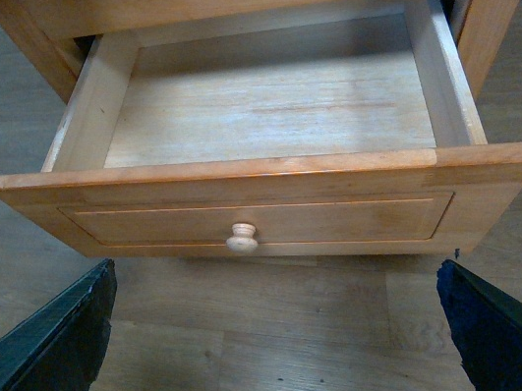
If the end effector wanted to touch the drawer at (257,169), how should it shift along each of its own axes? 0.4cm to the right, 4.6cm down, 14.0cm forward
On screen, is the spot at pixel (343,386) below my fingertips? Yes
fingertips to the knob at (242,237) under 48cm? Yes
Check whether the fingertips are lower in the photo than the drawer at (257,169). Yes
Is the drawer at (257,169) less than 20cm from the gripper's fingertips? Yes
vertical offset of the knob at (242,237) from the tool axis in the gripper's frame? 11.8cm down
